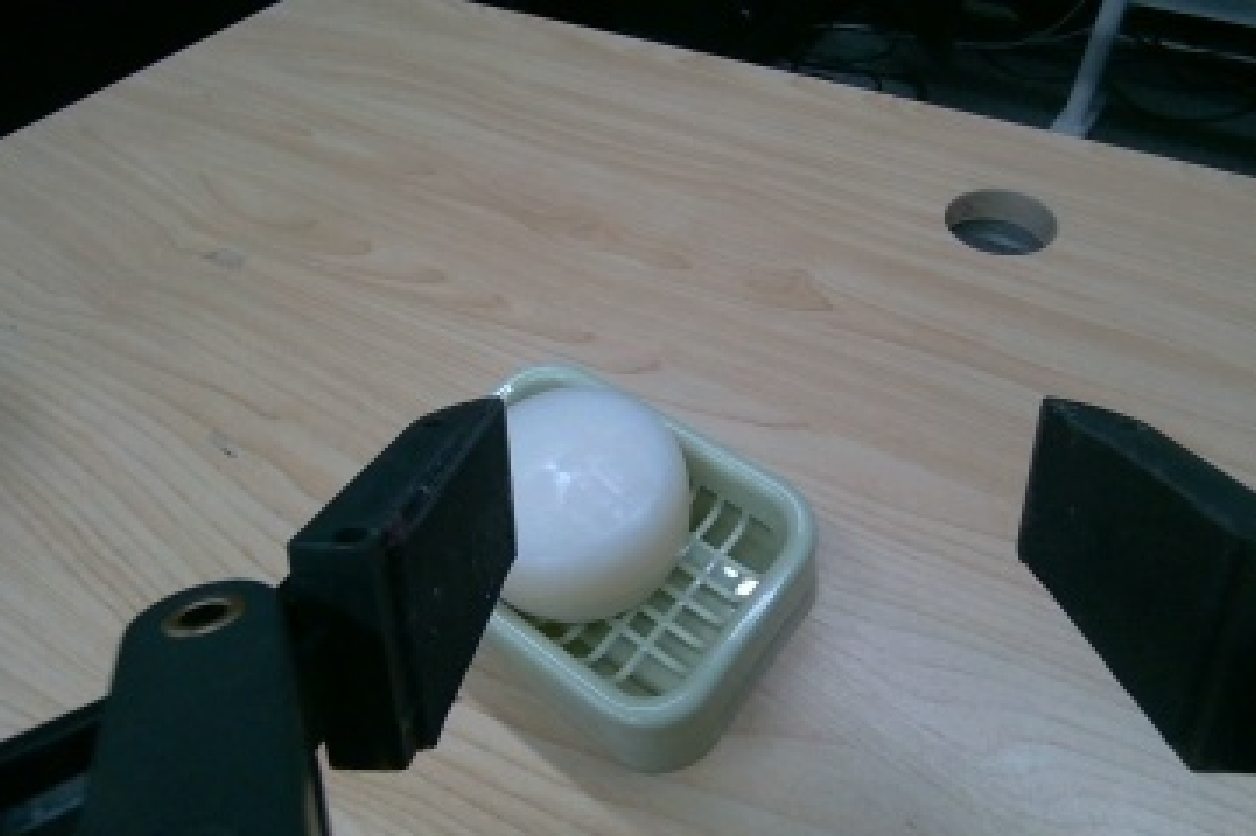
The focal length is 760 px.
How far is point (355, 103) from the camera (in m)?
0.457
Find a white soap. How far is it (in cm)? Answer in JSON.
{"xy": [600, 491], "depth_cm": 20.2}
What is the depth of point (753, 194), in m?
0.374
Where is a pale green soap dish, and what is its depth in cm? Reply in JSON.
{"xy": [648, 673], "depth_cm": 20.9}
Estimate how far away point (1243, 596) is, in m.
0.067
